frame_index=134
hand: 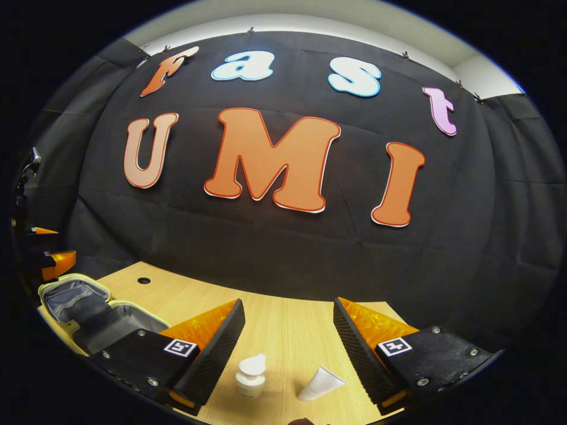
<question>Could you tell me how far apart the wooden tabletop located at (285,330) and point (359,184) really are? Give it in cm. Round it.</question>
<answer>53 centimetres</answer>
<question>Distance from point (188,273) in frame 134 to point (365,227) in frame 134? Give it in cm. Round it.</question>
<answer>64 centimetres</answer>
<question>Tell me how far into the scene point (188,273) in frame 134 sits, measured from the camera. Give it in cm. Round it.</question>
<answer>61 centimetres</answer>
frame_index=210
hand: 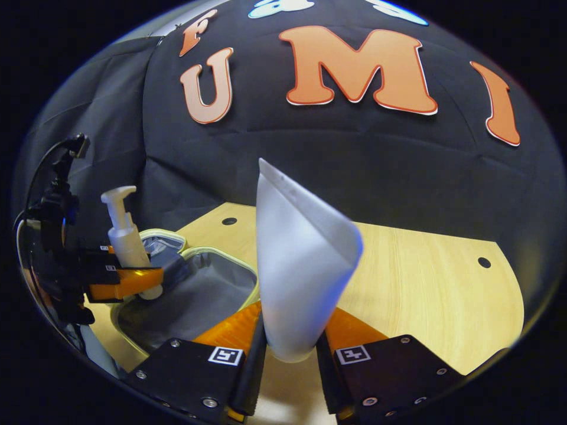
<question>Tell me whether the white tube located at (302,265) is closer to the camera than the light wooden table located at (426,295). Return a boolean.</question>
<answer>true</answer>
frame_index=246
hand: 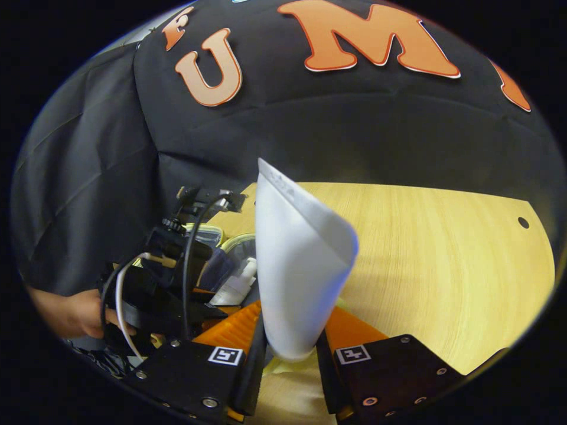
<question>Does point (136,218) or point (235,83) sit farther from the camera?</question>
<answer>point (136,218)</answer>
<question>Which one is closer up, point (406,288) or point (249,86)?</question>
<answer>point (406,288)</answer>
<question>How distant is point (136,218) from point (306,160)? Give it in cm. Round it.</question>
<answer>73 centimetres</answer>
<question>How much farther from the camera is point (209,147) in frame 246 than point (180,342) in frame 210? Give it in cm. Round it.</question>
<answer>55 centimetres</answer>
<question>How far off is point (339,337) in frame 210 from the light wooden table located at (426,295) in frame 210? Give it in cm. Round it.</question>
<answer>35 centimetres</answer>
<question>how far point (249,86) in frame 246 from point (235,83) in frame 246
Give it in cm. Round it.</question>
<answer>5 centimetres</answer>
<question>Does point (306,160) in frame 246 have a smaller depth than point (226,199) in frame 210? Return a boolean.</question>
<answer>true</answer>
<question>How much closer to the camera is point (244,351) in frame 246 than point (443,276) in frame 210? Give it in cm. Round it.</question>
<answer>24 centimetres</answer>
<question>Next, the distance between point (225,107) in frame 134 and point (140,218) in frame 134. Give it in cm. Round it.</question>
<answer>52 centimetres</answer>
